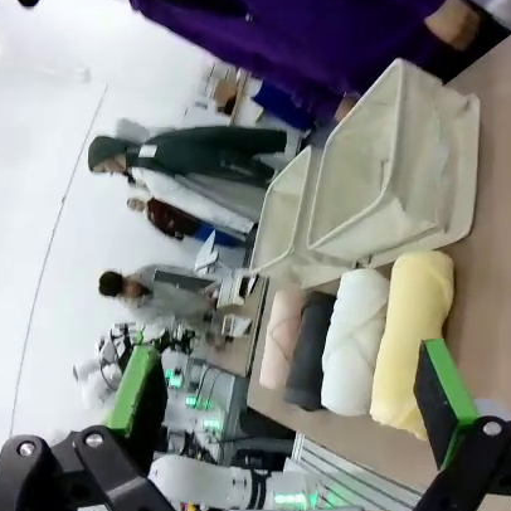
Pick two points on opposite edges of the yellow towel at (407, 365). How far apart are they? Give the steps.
Physical size ≈ 21.2 cm
Edges: (397, 427), (428, 252)
Size in pixels = √((428 - 397)² + (427 - 252)²) = 178 px
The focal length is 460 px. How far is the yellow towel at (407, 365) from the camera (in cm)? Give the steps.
Distance from the camera = focal length · physical size / size in pixels = 460 · 21.2 / 178 = 54.8 cm
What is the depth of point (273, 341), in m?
0.98
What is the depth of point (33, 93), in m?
4.87
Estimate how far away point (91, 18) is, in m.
3.81
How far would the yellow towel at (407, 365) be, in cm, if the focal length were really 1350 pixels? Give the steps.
Distance from the camera = focal length · physical size / size in pixels = 1350 · 21.2 / 178 = 160.8 cm
